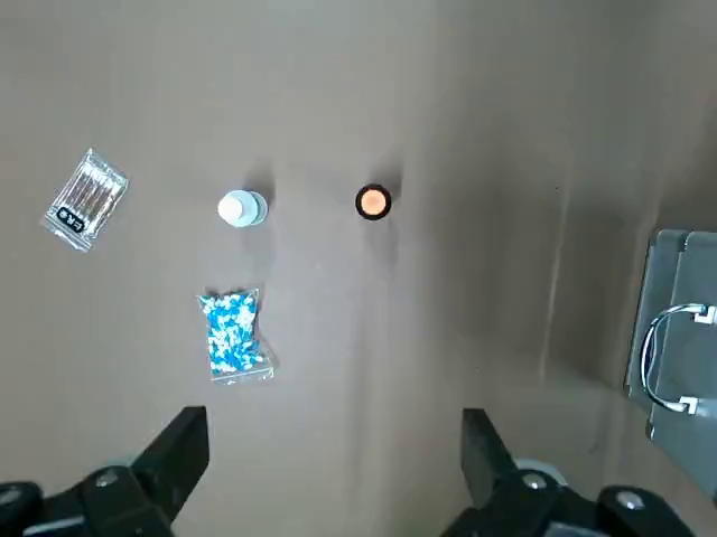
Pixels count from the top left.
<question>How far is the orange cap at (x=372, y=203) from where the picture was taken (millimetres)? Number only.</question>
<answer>506</answer>
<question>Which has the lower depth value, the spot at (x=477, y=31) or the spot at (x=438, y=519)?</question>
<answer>spot at (x=477, y=31)</answer>
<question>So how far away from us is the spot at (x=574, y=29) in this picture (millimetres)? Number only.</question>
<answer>562</answer>
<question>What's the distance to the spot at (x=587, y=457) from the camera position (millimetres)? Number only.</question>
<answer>655</answer>
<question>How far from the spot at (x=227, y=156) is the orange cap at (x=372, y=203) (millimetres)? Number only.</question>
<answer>230</answer>
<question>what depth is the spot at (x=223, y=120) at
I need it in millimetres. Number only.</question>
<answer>588</answer>
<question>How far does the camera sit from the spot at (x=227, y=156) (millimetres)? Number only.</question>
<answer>595</answer>
